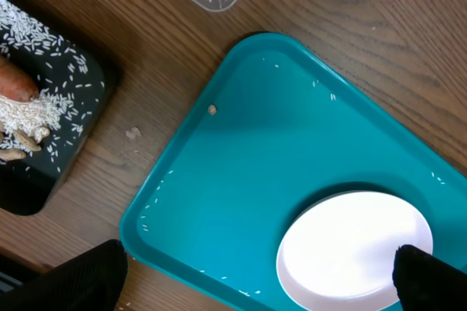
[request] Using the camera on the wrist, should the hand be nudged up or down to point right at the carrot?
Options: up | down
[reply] up
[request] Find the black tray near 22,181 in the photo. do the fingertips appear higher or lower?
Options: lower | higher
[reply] lower
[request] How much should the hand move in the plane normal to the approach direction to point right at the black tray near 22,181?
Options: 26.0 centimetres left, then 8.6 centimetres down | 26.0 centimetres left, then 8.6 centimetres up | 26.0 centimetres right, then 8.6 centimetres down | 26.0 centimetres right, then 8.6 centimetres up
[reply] 26.0 centimetres left, then 8.6 centimetres down
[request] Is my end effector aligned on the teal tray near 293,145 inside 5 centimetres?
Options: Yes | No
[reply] No
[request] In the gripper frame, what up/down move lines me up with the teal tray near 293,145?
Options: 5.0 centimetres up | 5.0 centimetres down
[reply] 5.0 centimetres down
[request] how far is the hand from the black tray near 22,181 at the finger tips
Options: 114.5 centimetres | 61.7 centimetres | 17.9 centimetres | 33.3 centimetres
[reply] 33.3 centimetres
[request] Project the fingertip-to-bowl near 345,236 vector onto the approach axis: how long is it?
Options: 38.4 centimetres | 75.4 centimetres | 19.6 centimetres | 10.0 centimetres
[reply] 19.6 centimetres
